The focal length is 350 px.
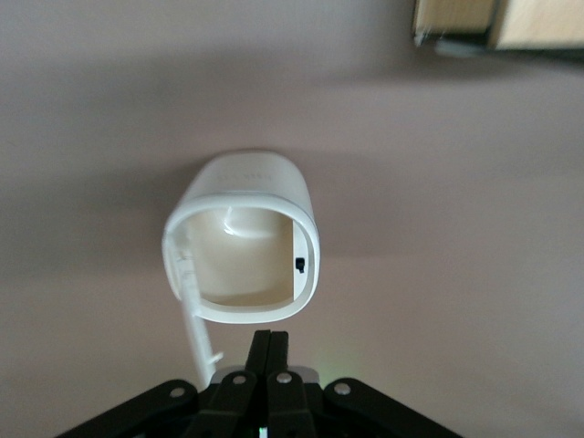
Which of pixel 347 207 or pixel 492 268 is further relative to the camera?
pixel 492 268

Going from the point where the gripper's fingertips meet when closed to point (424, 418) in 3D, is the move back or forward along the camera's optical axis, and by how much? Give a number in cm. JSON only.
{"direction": "back", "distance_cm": 6.6}

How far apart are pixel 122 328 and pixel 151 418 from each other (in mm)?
499

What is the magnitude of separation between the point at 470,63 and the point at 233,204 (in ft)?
0.915

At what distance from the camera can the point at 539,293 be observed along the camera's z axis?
0.515m

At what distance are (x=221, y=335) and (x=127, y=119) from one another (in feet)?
1.107

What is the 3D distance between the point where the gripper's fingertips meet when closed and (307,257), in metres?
0.145

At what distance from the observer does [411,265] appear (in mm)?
480

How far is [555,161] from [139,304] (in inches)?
22.41

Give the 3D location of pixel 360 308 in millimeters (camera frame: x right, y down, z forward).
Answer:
(96, 132, 519)

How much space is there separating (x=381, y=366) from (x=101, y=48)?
1.922ft

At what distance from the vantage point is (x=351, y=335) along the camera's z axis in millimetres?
547

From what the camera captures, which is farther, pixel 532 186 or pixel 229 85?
pixel 532 186

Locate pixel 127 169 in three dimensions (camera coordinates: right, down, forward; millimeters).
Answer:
(-191, -57, 397)

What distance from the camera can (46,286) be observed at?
1.572ft

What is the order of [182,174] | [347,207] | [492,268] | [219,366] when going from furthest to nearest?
[219,366]
[492,268]
[347,207]
[182,174]

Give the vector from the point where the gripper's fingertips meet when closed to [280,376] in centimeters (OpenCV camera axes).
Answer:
(0.5, -0.4, -4.5)

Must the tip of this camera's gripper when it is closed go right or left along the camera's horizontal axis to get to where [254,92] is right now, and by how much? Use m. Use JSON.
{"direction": "left", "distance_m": 0.033}

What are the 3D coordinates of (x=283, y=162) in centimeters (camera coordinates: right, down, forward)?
(-1.3, -6.0, 36.9)

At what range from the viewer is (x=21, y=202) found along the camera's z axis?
41.3 cm

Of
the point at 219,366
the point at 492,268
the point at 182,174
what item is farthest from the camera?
the point at 219,366

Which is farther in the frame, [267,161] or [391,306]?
[391,306]

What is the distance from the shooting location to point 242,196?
27.5cm

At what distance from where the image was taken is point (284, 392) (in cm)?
10.0

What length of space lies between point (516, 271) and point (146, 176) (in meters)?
0.506

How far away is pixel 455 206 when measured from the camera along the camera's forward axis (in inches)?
17.14

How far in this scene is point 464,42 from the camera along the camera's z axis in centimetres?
24.5
